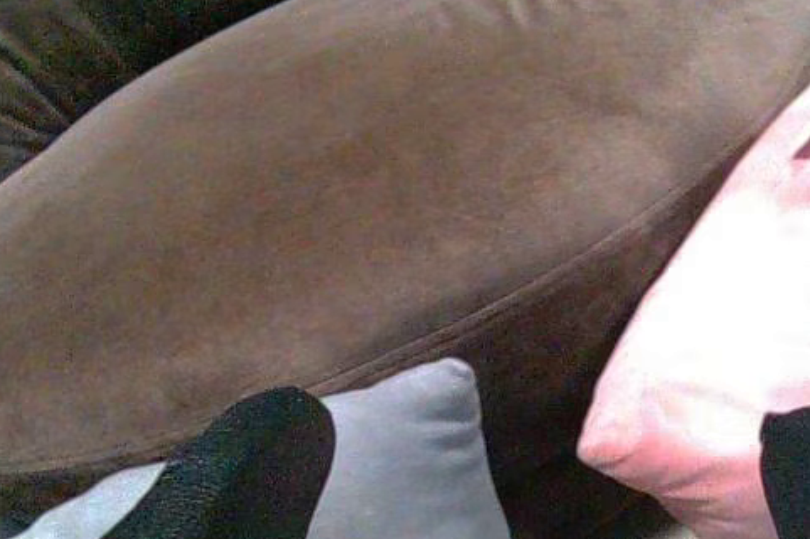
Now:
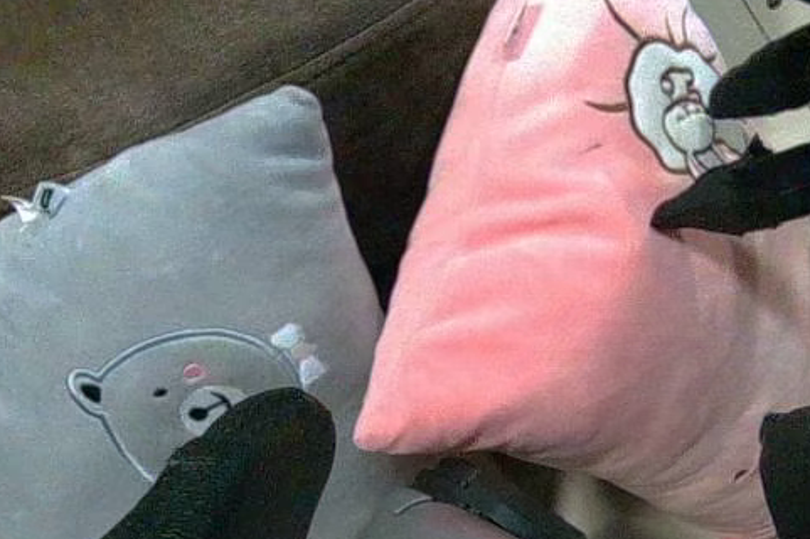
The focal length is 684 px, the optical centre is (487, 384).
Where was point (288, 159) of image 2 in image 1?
[442, 423]
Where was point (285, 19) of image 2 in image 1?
[443, 287]
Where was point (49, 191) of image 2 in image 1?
hidden
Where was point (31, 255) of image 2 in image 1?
hidden
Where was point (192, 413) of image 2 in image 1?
out of view
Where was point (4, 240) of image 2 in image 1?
hidden
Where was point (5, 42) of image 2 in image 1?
[210, 306]
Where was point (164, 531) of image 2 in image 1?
on the gripper
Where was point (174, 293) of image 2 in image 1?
out of view
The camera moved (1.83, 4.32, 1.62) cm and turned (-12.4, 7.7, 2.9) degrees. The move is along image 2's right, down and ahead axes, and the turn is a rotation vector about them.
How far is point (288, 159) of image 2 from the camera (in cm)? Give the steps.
Same point in image 1: (442, 423)
Lens distortion: small
Corrected for the turn = (442, 423) rotated by (12.4, -7.7, -2.9) degrees = (345, 278)
Disparity in y = 278 − 159 = 119 px
Pixels from centre = 278 − 384 = -106 px
Depth = (focal length × move down − pixels from centre × move ahead) / disparity = (684 × 4.32 − (-106) × 1.62) / 119 = (2954.88 − (-171.72)) / 119 = 3126.6 / 119 = 26.3 cm
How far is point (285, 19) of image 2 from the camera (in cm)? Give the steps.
Same point in image 1: (443, 287)
Lens distortion: too large to triangulate
Depth ≈ 28.4 cm
